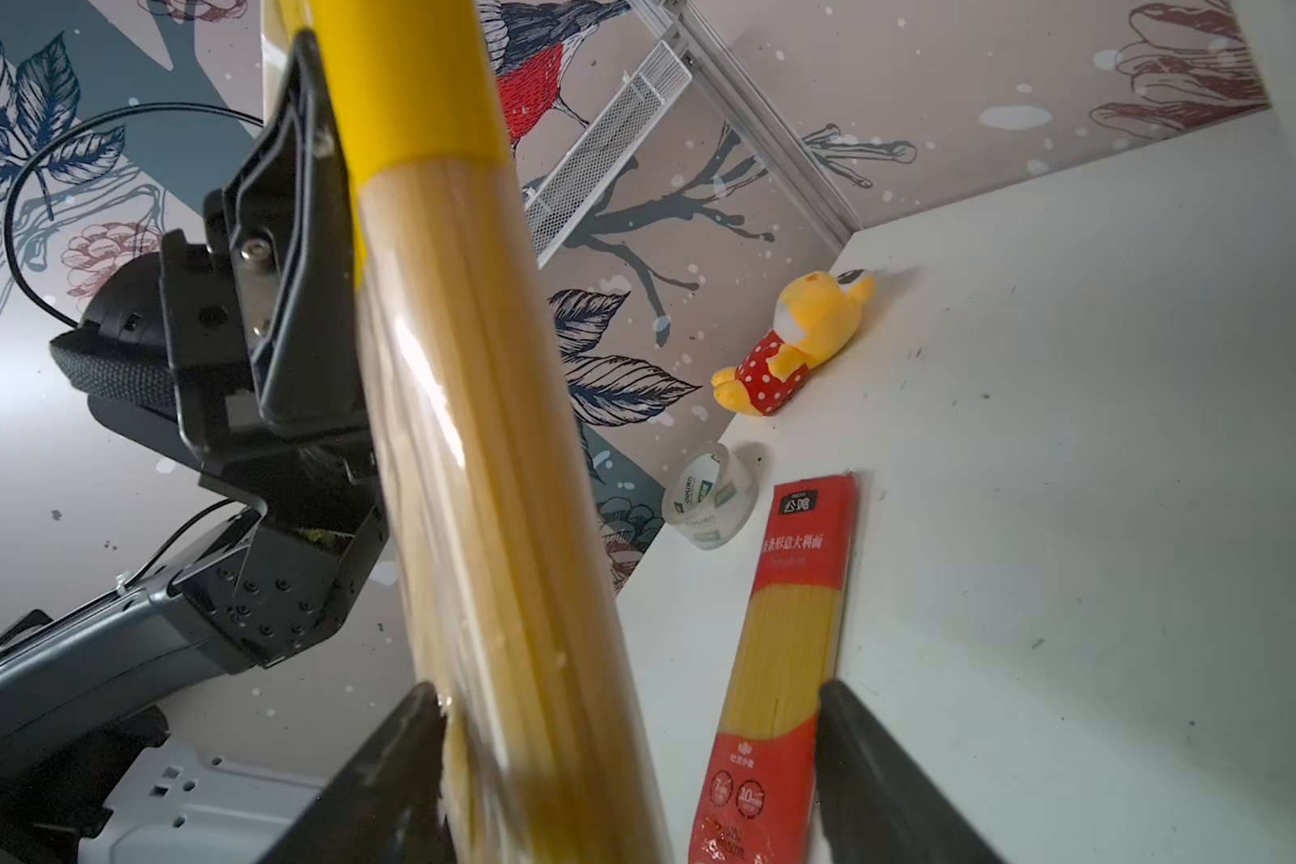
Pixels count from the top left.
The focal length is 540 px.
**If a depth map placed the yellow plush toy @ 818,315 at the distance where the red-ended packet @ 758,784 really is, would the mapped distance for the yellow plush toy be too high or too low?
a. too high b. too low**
b

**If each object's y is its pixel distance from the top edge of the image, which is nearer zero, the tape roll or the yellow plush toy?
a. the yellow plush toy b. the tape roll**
a

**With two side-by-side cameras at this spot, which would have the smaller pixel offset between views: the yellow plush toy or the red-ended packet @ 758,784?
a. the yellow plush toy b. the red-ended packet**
a

